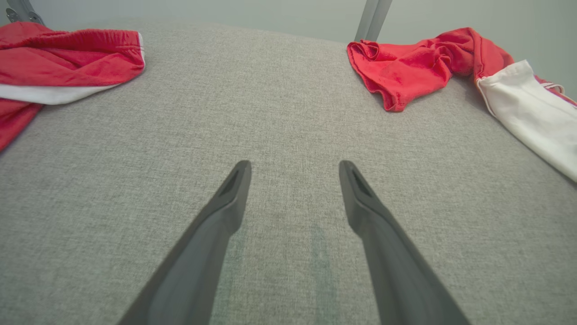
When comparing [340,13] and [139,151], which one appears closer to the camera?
[139,151]

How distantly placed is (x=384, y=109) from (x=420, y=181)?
0.08 m

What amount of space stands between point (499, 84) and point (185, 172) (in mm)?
341

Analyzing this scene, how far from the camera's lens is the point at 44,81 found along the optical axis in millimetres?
155

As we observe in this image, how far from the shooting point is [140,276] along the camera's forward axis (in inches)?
4.31

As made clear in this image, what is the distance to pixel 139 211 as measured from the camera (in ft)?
0.42

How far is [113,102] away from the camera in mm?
180

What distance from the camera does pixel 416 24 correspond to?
0.59 m

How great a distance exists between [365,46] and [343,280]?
284mm

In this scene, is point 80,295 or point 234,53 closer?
point 80,295

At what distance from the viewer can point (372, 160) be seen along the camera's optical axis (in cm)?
17.5

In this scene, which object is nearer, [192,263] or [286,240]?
[192,263]

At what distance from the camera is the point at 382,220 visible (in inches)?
2.99

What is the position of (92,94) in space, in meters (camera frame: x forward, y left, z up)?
(0.183, 0.169, 0.053)

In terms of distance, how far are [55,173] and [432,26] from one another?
0.81 m

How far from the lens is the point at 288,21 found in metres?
0.59

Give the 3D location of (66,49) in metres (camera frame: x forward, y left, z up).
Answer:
(0.184, 0.198, 0.095)

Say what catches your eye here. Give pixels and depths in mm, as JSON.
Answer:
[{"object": "jersey", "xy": [405, 68], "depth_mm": 248}]
